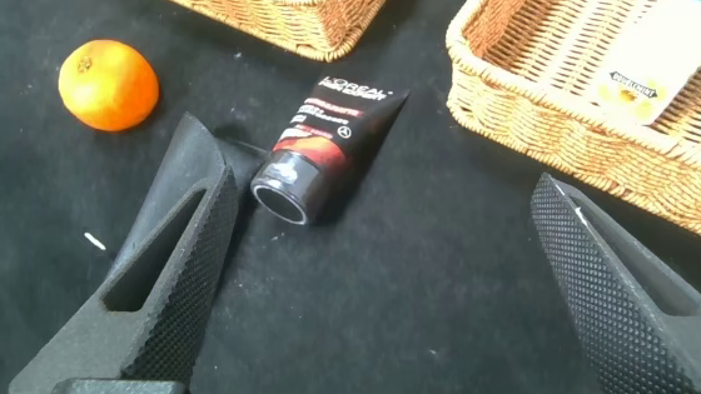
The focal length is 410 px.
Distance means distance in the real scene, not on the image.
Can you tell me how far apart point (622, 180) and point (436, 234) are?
0.373ft

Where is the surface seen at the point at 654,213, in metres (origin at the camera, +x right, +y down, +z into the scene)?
(0.183, 0.010, 0.241)

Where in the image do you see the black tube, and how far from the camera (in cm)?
(319,145), 27.1 cm

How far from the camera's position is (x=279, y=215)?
288mm

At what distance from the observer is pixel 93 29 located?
1.415ft

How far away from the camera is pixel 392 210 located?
0.282m

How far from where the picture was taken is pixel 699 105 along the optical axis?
0.837ft

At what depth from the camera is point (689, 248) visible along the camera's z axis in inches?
9.07

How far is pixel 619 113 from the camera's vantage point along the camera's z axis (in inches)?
10.05

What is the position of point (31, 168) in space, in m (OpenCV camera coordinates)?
(-0.293, -0.026, 0.374)

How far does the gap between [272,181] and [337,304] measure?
9.1cm

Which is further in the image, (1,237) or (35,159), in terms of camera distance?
(35,159)

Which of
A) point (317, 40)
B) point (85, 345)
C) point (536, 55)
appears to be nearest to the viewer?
point (85, 345)

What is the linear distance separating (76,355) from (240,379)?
0.703ft

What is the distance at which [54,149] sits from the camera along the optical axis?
1.237 feet

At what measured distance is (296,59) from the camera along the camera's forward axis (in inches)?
13.86

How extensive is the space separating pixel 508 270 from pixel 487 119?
100 mm

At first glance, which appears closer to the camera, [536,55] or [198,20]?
[536,55]
